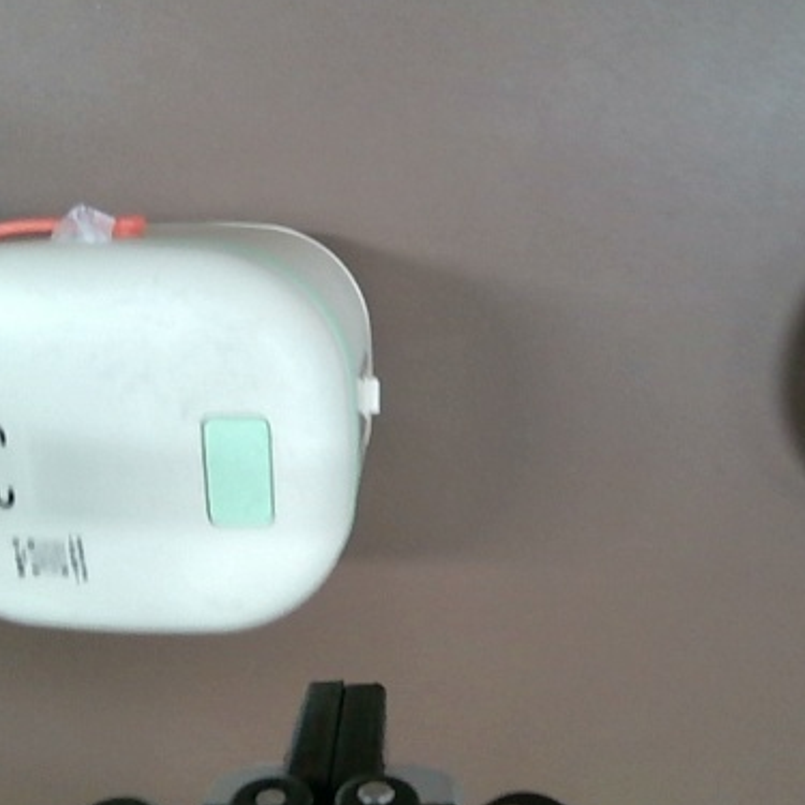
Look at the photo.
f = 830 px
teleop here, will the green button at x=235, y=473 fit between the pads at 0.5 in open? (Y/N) N
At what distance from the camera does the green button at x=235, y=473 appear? 31.3 cm.
